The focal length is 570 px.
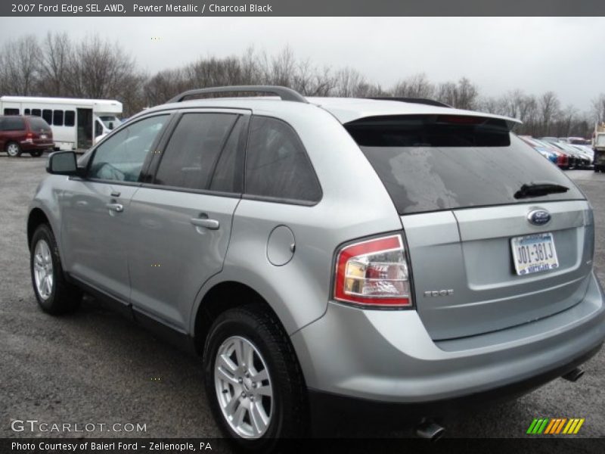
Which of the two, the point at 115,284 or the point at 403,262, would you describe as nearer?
the point at 403,262

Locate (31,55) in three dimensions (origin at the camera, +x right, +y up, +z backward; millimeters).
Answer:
(-24487, 15471, -51906)

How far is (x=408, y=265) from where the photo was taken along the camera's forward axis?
228 centimetres

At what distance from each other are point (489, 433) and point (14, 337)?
3.40 m

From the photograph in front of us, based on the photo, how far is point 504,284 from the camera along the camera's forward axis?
249 centimetres

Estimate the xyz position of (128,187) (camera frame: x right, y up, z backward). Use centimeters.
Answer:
(-113, 26, -373)

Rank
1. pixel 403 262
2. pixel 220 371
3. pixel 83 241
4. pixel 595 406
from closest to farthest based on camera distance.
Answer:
1. pixel 403 262
2. pixel 220 371
3. pixel 595 406
4. pixel 83 241

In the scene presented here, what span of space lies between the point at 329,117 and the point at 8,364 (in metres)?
2.75

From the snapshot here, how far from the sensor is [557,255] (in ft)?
8.93

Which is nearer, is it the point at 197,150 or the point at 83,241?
the point at 197,150

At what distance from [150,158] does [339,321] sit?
195 centimetres

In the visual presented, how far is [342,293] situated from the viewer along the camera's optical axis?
2.29 m

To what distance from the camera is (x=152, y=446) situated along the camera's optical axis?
115 inches

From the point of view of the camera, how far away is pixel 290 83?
4019 centimetres

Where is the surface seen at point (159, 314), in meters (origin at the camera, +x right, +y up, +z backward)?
(-0.84, -0.51, -3.38)

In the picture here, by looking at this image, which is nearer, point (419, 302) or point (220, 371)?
point (419, 302)

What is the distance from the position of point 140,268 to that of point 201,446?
44.7 inches

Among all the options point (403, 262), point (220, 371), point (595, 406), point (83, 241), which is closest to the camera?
point (403, 262)

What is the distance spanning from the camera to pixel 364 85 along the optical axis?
47031 mm

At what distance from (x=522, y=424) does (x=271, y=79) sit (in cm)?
4185

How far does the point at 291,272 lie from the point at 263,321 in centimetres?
30

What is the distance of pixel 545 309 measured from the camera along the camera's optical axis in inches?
105

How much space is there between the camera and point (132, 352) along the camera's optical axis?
161 inches
